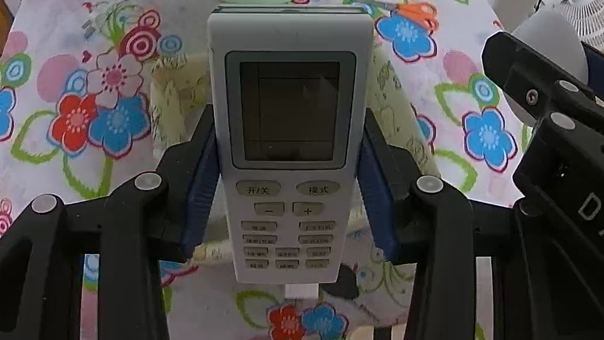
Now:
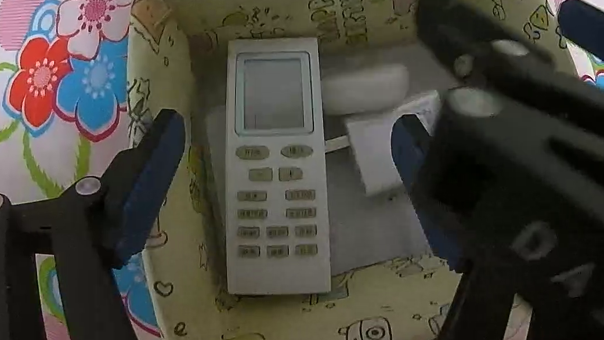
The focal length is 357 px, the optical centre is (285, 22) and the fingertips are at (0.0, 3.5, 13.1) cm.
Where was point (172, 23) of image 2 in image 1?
[170, 82]
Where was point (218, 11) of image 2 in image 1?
[195, 75]
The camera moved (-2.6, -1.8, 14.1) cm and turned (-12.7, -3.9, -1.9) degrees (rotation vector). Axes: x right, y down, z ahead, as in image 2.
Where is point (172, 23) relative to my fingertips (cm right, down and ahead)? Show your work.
In image 1: (170, 82)
Lens distortion: too large to triangulate
Estimated depth ≈ 14.9 cm
Right of the camera ≈ -4.9 cm
Down from the camera ≈ 0.1 cm
From the fingertips = (right, down, depth) − fingertips = (-4.9, 0.1, 14.9) − (0.0, 3.5, 13.1) = (-4.9, -3.4, 1.8) cm
Between the fingers? no
